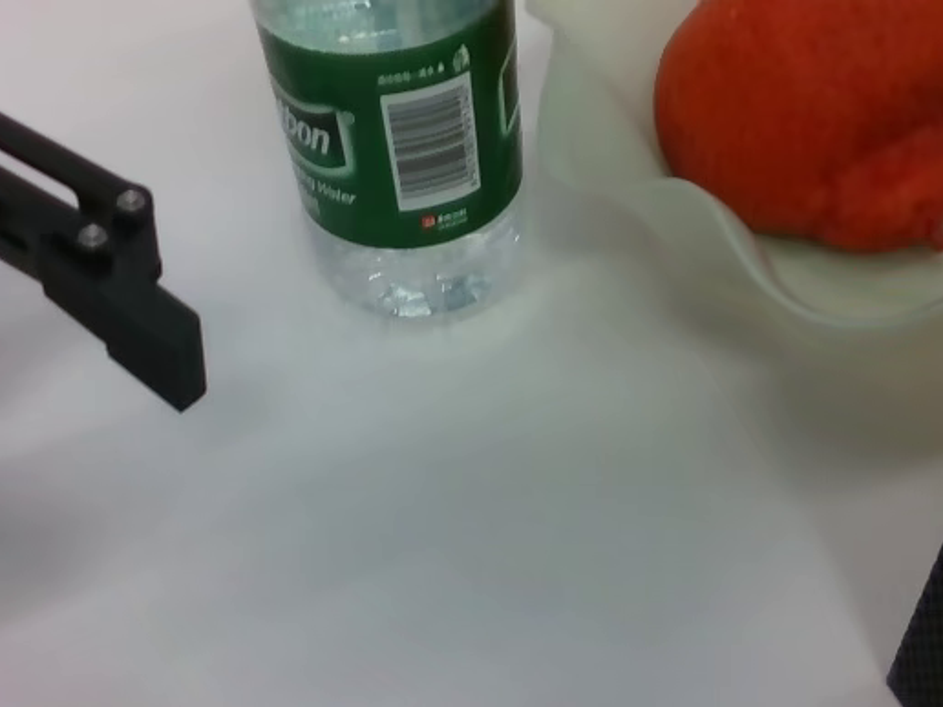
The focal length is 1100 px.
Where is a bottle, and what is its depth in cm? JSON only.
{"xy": [395, 90], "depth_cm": 24.4}
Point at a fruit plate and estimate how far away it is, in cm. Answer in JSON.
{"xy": [598, 141], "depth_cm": 26.8}
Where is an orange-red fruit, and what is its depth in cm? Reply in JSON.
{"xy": [834, 119], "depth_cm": 27.3}
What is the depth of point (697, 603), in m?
0.24
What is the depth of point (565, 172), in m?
0.26
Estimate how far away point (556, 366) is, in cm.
28.7
